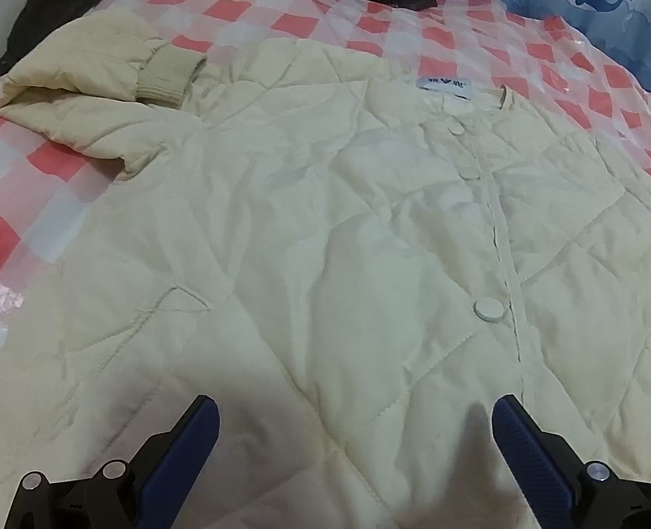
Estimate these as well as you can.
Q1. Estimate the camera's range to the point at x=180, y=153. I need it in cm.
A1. I'd estimate 23.2 cm.

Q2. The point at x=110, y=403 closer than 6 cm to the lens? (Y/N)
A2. N.

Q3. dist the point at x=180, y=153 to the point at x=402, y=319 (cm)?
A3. approx 20.0 cm

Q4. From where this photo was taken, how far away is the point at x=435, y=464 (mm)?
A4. Roughly 104 mm from the viewpoint.

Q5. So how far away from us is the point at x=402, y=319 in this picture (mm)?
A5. The camera is 144 mm from the point at x=402, y=319.

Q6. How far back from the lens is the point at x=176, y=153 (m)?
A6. It's 0.232 m away.

